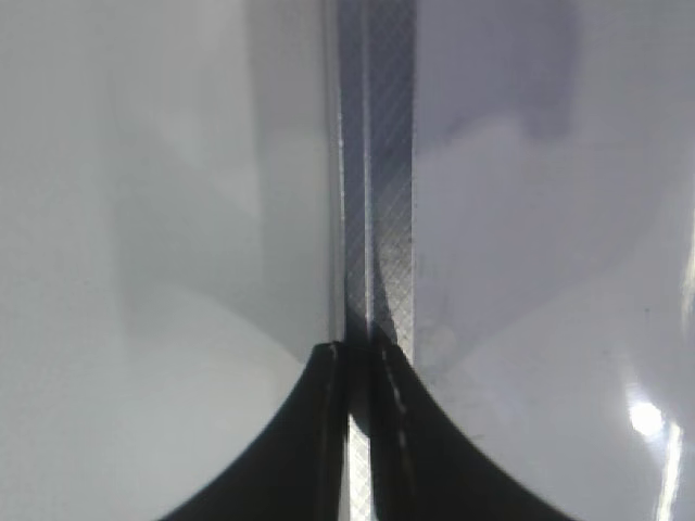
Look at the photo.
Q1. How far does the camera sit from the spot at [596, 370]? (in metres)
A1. 0.13 m

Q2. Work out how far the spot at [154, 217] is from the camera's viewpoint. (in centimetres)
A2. 11 cm

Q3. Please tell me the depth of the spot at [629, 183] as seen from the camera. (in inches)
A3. 5 in

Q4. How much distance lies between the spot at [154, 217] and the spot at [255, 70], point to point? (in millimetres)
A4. 35 mm

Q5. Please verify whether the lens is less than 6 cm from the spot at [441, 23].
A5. no

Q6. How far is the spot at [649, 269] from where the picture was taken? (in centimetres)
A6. 12 cm

